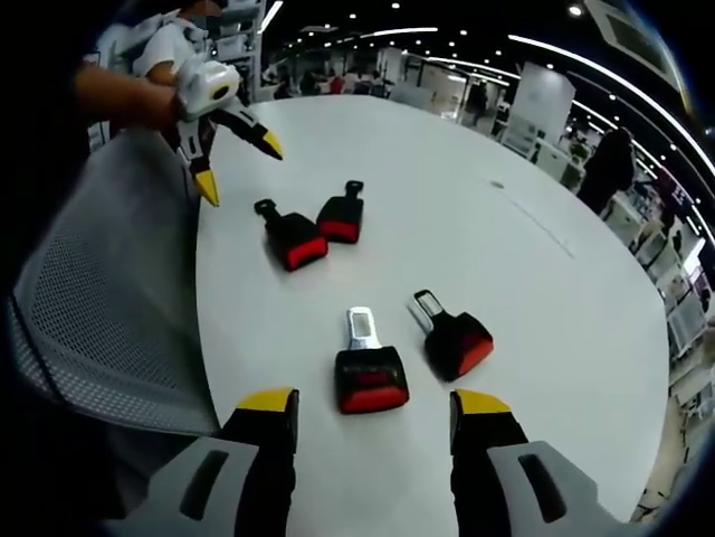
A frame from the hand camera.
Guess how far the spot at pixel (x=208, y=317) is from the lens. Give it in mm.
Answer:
about 198 mm
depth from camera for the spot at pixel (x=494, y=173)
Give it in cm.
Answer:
about 54.1 cm
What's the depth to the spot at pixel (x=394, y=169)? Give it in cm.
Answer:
about 44.6 cm
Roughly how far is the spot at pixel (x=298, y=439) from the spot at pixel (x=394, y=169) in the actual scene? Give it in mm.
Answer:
about 469 mm
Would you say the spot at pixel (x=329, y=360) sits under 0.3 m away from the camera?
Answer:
yes
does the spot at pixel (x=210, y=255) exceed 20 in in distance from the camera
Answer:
no
